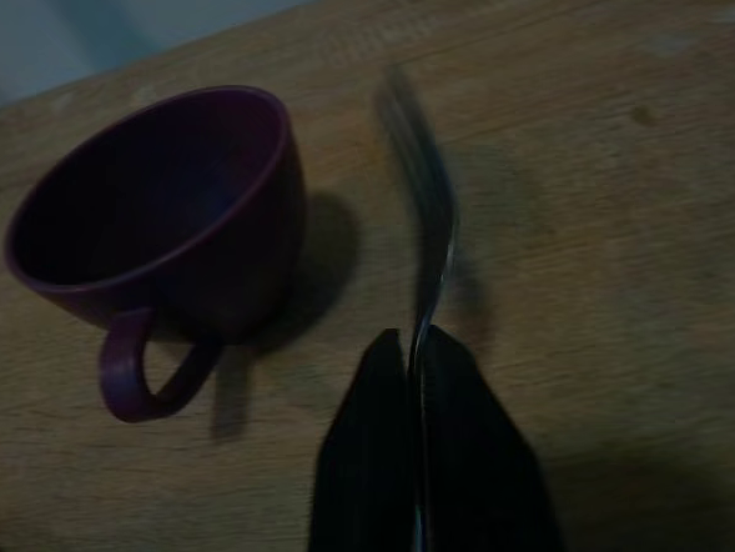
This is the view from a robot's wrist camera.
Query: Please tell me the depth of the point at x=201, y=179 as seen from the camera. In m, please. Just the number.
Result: 0.205
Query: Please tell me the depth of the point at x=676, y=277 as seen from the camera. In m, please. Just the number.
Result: 0.157
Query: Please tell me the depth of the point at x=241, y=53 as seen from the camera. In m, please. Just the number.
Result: 0.392
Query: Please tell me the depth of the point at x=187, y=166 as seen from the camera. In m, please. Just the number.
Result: 0.204
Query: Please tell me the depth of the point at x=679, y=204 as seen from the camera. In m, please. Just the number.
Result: 0.174
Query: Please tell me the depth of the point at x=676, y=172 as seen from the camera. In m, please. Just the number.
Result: 0.183
